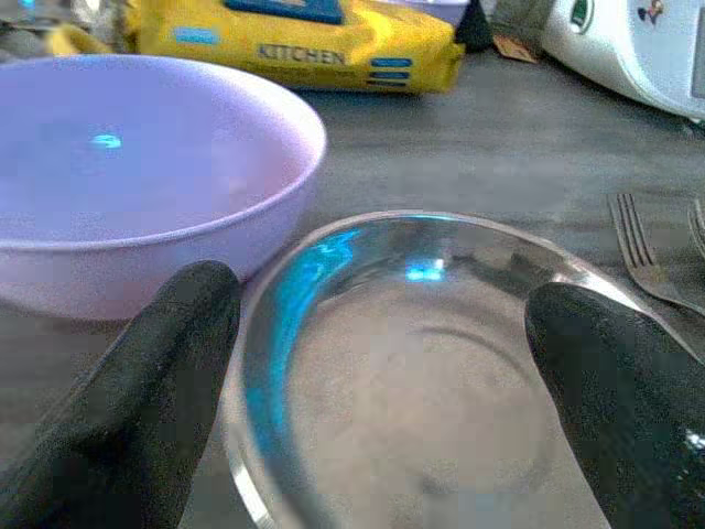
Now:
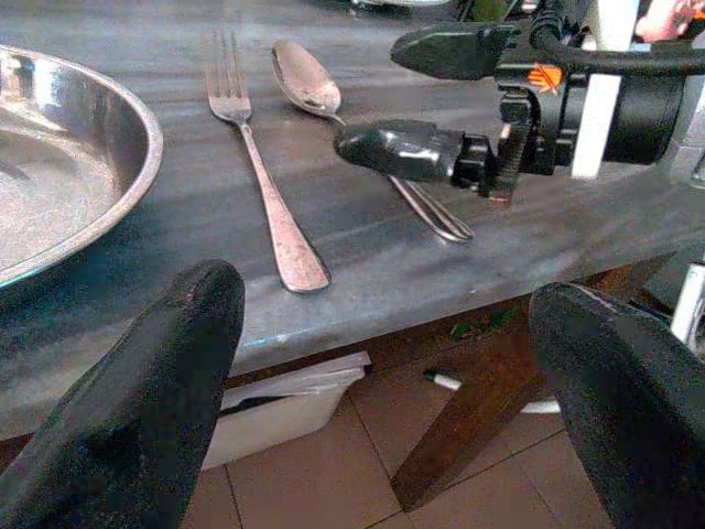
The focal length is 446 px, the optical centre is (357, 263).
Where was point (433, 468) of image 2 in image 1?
out of view
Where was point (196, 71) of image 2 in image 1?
[590, 222]
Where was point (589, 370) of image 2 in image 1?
on the gripper
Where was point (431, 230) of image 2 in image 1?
out of view
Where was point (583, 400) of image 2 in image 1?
on the gripper
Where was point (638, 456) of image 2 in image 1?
on the gripper
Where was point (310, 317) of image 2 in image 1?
out of view
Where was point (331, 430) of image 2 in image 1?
out of view
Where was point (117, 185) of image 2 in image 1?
hidden
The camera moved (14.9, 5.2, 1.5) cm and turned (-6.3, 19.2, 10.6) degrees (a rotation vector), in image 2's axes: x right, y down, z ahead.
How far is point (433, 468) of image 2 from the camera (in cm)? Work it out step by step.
Same point in image 1: out of view, so can't triangulate
Depth ≈ 73.6 cm
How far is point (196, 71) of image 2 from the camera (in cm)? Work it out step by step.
Same point in image 1: (590, 222)
Lens distortion: small
With the camera's turn undone = (590, 222) rotated by (6.3, -19.2, -10.6) degrees = (412, 153)
Disparity in x = 412 - 196 = 216 px
Pixels from centre = 412 - 357 = 55 px
Depth = (focal length * move right - pixels from centre * move ahead) / disparity = (446 * 14.9 - 55 * 1.5) / 216 = (6645.4 - 82.5) / 216 = 6562.9 / 216 = 30.4 cm
